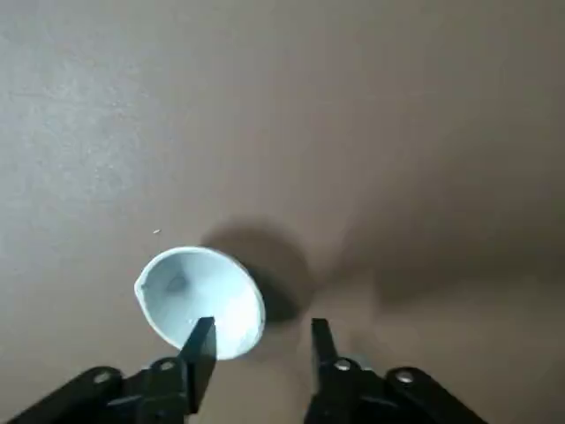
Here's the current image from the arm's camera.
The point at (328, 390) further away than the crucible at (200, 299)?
no

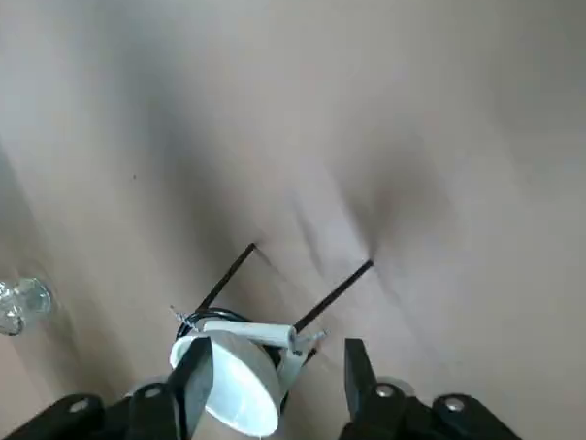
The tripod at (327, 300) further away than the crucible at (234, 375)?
yes

